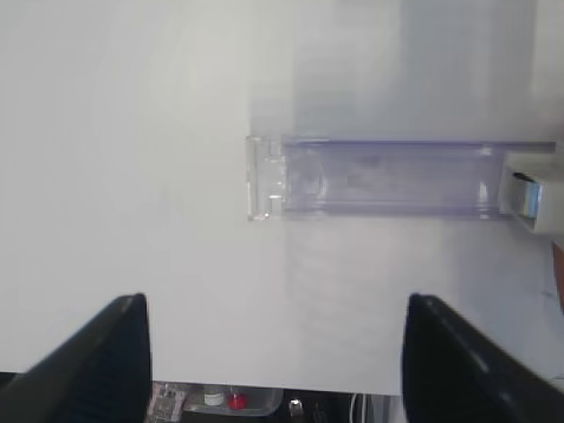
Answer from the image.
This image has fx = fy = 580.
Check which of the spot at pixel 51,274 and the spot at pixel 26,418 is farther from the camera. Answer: spot at pixel 51,274
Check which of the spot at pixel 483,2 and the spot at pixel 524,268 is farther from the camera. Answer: spot at pixel 524,268
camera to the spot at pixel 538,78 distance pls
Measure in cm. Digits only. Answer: 24
